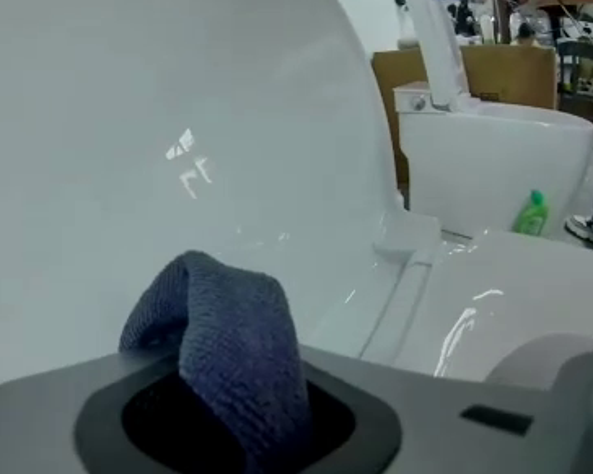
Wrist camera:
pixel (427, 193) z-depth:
88.7 cm
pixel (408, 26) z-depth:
152.9 cm
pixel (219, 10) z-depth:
12.4 cm
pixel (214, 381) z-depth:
6.0 cm
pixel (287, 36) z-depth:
15.9 cm
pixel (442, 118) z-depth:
70.6 cm
